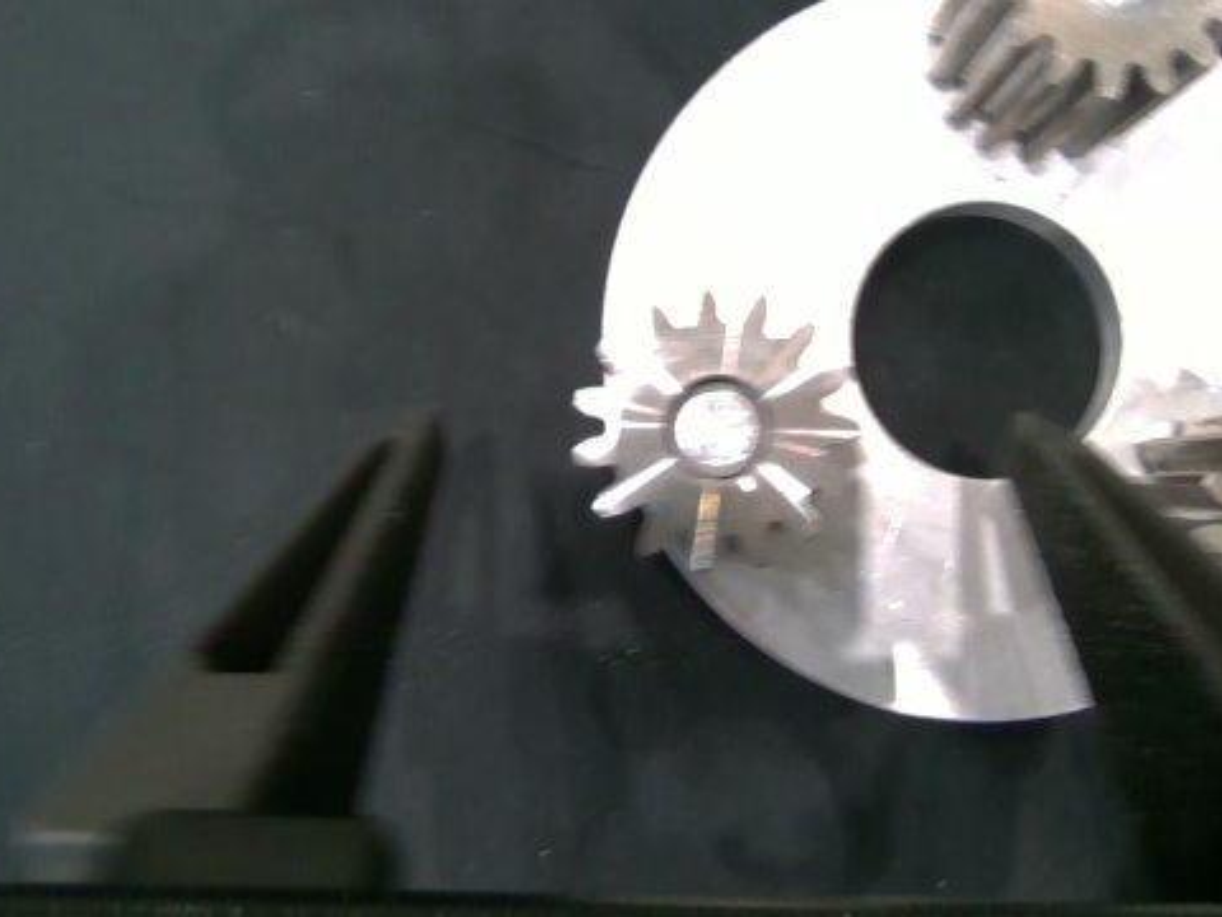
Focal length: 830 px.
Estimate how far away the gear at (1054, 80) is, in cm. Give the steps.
Real size ≈ 4.1 cm
Endpoints: (935, 80), (1192, 80)
Size in pixels = 1192 - 935 = 257 px
Depth = focal length · real size / size in pixels = 830 · 4.1 / 257 = 13.2 cm
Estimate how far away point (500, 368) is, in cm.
15.8
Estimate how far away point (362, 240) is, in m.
0.16
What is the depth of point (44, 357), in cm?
15.5
